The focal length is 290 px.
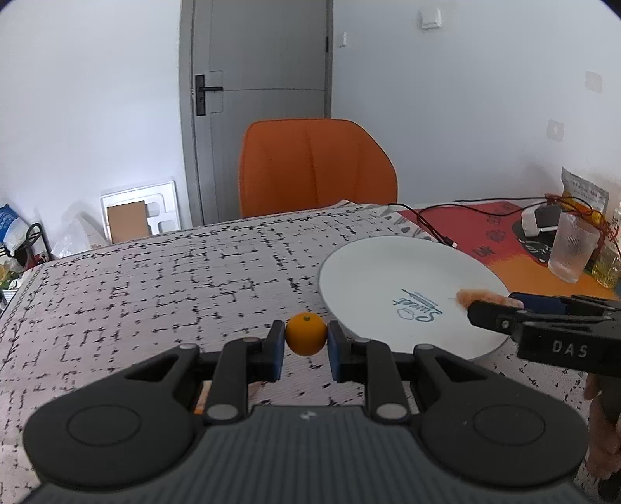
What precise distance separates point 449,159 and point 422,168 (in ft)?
0.495

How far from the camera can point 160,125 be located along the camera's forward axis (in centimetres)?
128.6

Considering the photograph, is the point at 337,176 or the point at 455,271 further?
the point at 337,176

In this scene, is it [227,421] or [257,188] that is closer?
[227,421]

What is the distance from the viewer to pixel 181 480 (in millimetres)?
36

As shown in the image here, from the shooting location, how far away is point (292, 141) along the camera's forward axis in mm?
728

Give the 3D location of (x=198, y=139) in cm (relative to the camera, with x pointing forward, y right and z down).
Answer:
(140.8, -60.4, -65.6)

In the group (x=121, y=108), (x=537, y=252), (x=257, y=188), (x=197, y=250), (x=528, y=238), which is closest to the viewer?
(x=197, y=250)

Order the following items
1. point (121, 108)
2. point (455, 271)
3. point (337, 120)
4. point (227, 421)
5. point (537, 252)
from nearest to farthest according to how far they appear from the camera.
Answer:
point (227, 421), point (455, 271), point (537, 252), point (337, 120), point (121, 108)

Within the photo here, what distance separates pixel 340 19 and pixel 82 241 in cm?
188.5

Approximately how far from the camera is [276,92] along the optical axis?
144.4 cm

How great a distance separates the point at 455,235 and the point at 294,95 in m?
1.411

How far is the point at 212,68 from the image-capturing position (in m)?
1.239

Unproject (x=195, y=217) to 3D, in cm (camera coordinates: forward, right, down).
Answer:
(160.9, -66.5, -24.6)

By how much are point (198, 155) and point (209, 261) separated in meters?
1.321

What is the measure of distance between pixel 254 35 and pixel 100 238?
140.7cm

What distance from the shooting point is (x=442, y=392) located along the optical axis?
6.3 cm

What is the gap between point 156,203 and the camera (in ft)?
4.795

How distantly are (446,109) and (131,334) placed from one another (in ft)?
3.604

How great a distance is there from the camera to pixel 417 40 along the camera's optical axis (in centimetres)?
84.1

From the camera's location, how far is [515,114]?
0.606 meters

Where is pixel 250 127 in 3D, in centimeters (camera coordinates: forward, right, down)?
(66.7, -14.7, -33.2)

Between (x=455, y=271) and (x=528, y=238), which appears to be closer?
(x=455, y=271)
